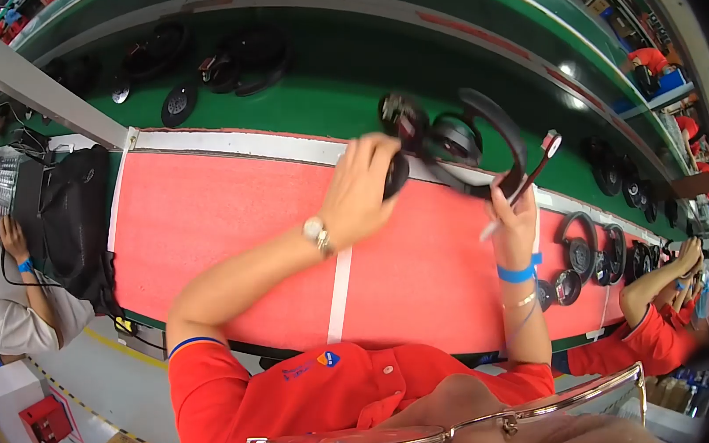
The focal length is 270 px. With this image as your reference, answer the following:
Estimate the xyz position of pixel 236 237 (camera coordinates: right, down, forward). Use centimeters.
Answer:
(-16.5, 2.2, 35.2)

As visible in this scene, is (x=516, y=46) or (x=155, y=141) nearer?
(x=155, y=141)

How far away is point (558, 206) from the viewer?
0.444m

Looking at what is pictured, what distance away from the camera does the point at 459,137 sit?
272 millimetres

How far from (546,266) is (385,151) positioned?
393 mm

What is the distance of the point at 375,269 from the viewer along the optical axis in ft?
1.243

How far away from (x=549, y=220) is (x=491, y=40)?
40.7 cm

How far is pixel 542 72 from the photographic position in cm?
46.6

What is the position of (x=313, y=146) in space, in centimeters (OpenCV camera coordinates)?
(-6.1, -11.2, 38.7)

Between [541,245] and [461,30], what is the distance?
0.470 meters

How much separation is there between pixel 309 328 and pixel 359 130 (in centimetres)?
35.1

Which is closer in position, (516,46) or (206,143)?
(206,143)

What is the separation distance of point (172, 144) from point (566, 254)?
772 mm

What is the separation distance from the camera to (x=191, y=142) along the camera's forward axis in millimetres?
363

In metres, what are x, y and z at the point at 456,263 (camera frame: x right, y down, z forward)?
(0.162, 0.065, 0.400)

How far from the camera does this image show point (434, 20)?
0.437 meters

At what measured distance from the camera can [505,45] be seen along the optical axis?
448 millimetres

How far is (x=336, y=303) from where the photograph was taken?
1.200ft

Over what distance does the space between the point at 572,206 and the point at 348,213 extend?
51.5 cm

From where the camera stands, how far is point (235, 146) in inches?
14.66
